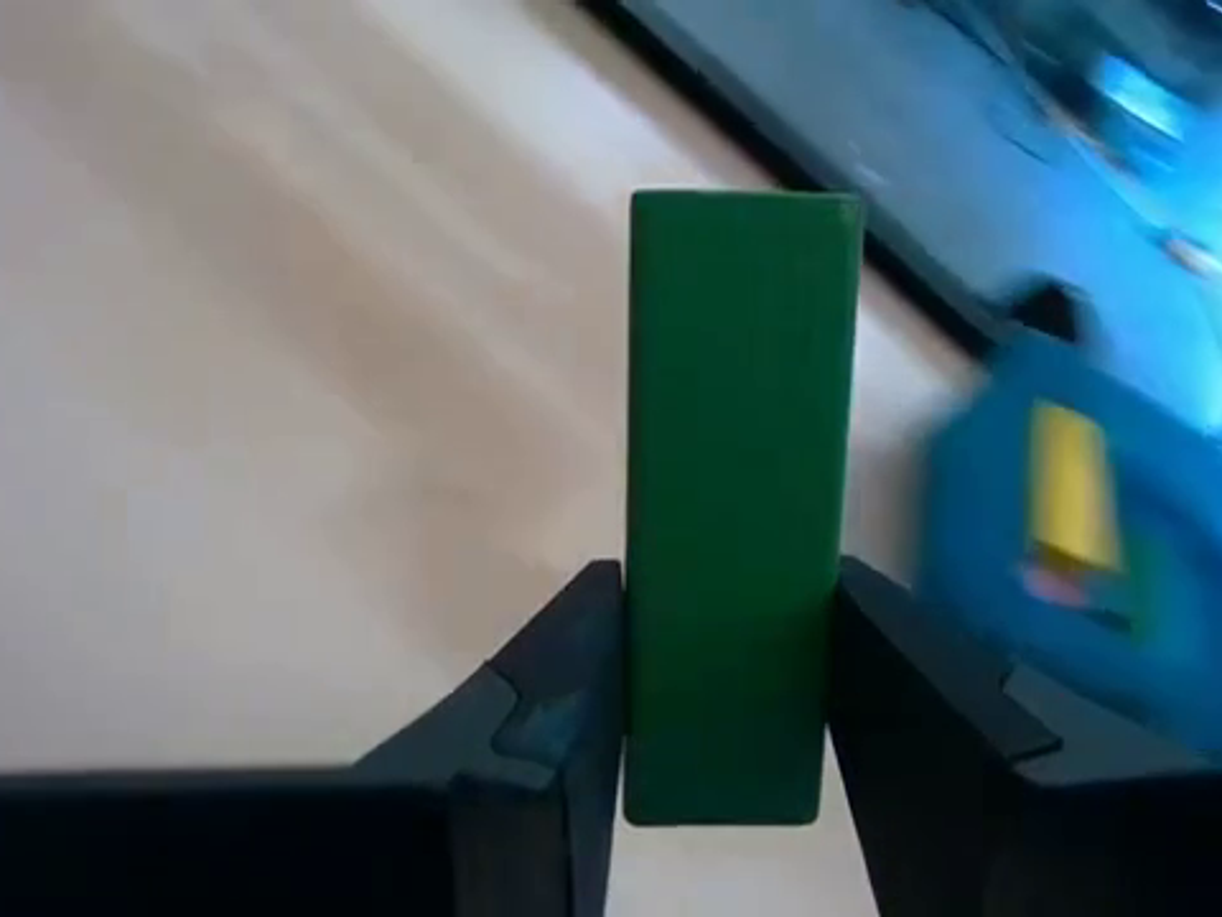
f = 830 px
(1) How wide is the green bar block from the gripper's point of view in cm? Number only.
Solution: 2.4
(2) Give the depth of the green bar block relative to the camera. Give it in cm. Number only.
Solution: 9.3
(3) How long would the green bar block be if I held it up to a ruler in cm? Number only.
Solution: 7.4
